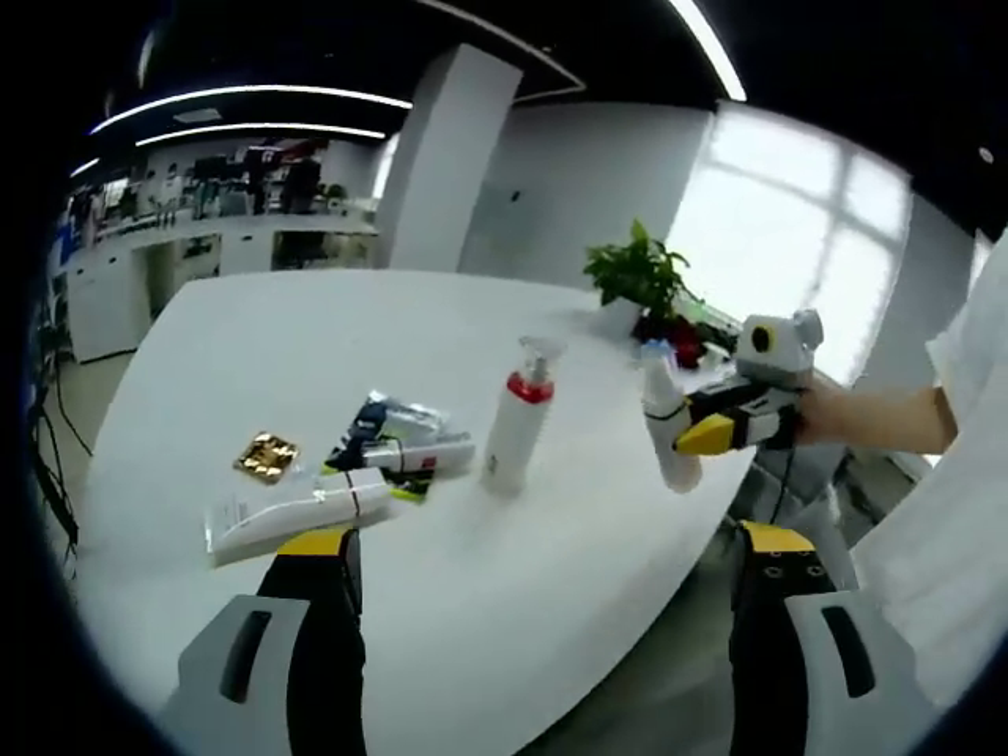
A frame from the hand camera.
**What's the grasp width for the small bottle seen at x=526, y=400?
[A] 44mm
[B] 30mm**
[A]

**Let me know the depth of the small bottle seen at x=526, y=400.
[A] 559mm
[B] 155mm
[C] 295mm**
[C]

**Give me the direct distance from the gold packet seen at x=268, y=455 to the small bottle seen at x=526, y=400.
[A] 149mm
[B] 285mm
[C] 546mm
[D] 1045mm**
[B]

